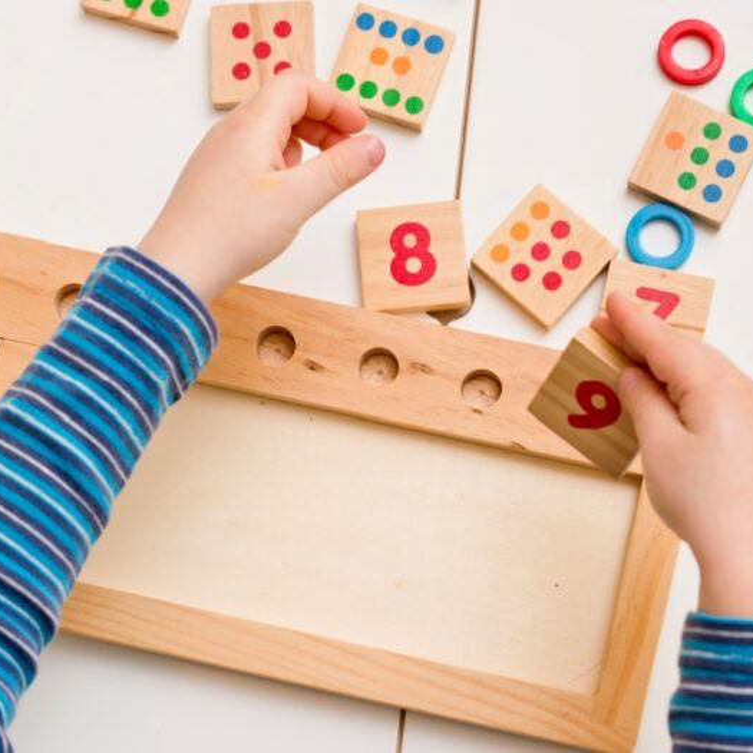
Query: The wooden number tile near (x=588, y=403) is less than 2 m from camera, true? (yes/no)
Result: yes
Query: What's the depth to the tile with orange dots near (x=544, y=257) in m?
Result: 0.748 m
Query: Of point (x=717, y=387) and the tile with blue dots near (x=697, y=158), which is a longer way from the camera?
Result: the tile with blue dots near (x=697, y=158)
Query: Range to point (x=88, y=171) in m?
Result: 0.767 m
